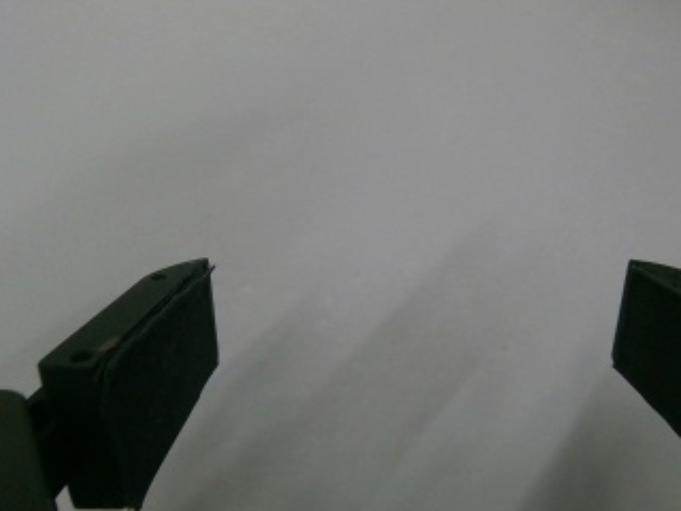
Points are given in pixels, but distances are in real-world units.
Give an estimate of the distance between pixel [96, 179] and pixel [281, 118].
6.2 centimetres or so.

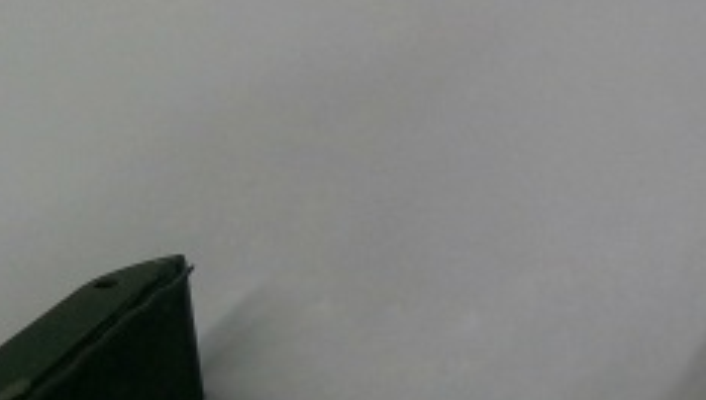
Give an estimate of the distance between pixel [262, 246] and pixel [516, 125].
4.9 centimetres or so.

